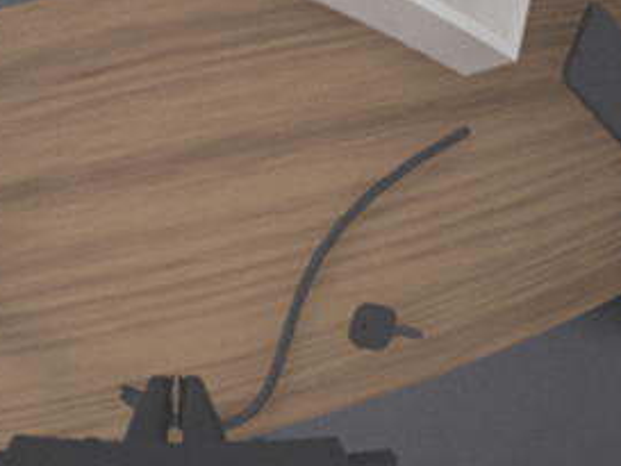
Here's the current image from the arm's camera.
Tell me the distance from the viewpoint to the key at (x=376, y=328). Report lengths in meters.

0.302

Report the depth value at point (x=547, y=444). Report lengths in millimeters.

361

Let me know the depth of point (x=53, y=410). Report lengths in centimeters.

25.7

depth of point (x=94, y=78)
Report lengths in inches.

9.7

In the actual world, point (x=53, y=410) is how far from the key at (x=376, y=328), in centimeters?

17.5

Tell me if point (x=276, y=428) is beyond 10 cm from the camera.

yes

